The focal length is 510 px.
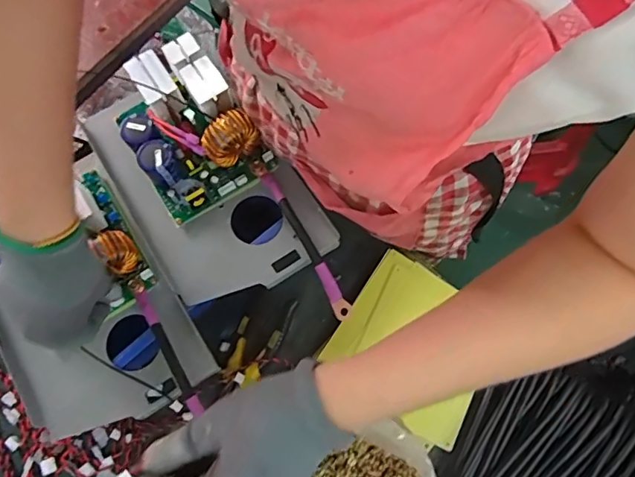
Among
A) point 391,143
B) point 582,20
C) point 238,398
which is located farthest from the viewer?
point 238,398

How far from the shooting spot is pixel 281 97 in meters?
0.360

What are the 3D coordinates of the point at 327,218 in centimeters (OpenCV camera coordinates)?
(0.9, -2.0, 51.4)

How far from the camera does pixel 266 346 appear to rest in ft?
1.790

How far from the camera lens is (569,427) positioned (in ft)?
1.671

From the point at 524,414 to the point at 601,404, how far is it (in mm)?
86

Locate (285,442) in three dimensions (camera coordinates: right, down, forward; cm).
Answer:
(-1.9, 11.8, 29.3)

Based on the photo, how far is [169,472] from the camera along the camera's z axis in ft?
0.998

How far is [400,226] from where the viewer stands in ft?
1.551

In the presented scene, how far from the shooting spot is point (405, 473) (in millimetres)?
430

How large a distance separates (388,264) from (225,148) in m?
0.217

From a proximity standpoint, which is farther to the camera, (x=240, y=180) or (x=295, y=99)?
(x=240, y=180)

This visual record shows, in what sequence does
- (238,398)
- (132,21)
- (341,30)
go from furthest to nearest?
(132,21), (238,398), (341,30)

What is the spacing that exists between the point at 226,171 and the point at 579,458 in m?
0.447

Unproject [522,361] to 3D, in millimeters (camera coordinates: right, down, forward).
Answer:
(120, 72, 301)

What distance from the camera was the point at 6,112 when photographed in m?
0.321

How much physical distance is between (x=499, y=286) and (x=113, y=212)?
0.379m

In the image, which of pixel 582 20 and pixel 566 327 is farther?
pixel 566 327

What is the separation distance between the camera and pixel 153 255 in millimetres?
507

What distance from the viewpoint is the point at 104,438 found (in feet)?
1.754

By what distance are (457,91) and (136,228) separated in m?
0.390

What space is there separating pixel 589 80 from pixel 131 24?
1.951 feet

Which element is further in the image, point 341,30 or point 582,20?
point 341,30
